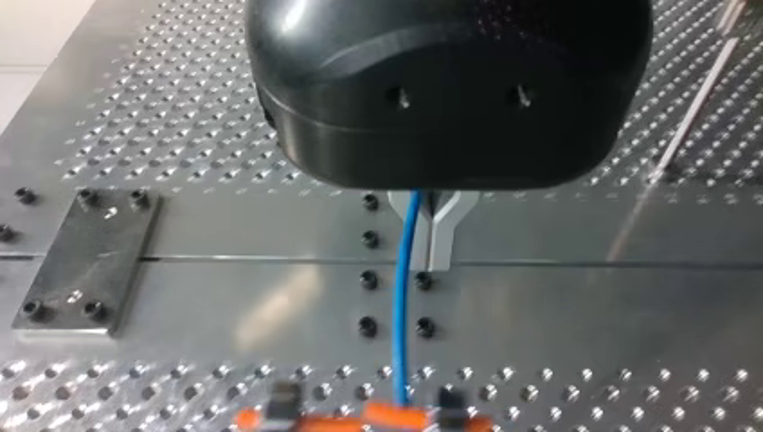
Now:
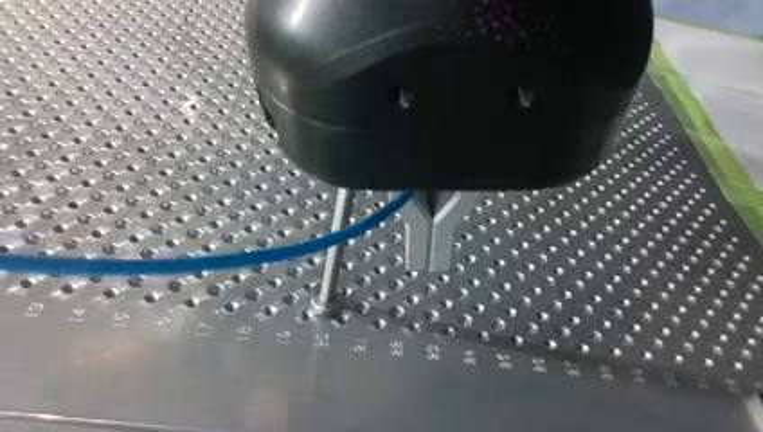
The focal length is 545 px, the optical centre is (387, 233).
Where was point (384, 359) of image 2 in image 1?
[726, 206]
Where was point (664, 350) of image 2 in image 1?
out of view
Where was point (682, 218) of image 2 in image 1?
out of view
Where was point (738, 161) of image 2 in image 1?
out of view
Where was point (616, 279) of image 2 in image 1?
out of view
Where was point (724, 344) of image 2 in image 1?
out of view
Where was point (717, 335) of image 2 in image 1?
out of view
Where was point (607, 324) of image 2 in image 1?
out of view
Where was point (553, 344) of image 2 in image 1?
out of view
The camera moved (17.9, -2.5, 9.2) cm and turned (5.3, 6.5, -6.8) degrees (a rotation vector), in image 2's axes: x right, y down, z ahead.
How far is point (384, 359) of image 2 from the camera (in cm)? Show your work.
Same point in image 1: (726, 206)
Lens distortion: small
Corrected for the turn = (726, 206) rotated by (-5.3, -6.5, 6.8) degrees = (644, 291)
Disparity in x = 644 - 384 = 260 px
Pixels from centre = 644 - 387 = 257 px
Depth = (focal length * move right - pixels from centre * move ahead) / disparity = (545 * 17.9 - 257 * 9.2) / 260 = (9755.5 - 2364.4) / 260 = 7391.1 / 260 = 28.4 cm
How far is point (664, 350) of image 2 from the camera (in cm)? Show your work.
Same point in image 1: out of view, so can't triangulate
Estimated depth: about 32.9 cm
